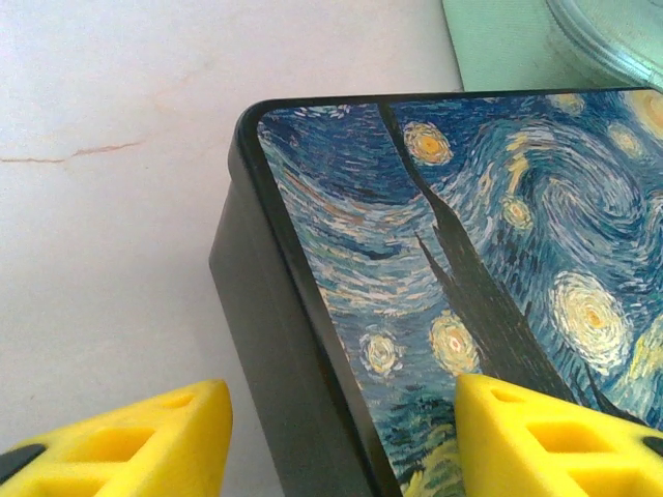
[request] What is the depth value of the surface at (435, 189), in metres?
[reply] 0.110 metres
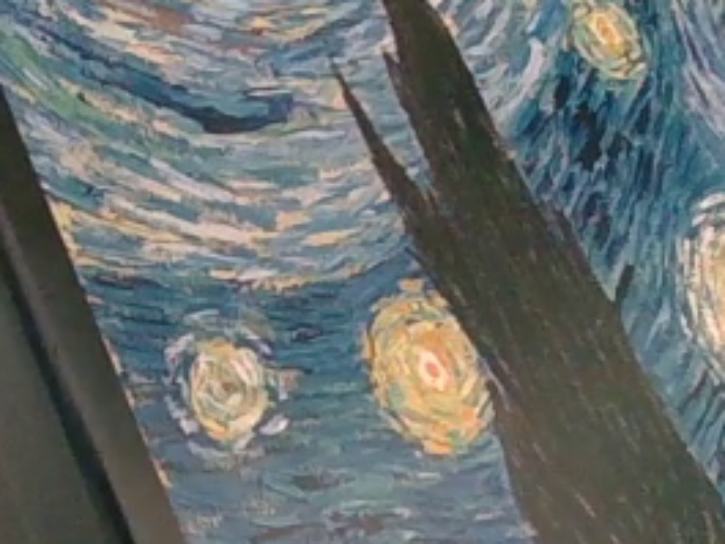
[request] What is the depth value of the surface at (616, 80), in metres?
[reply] 0.121 metres
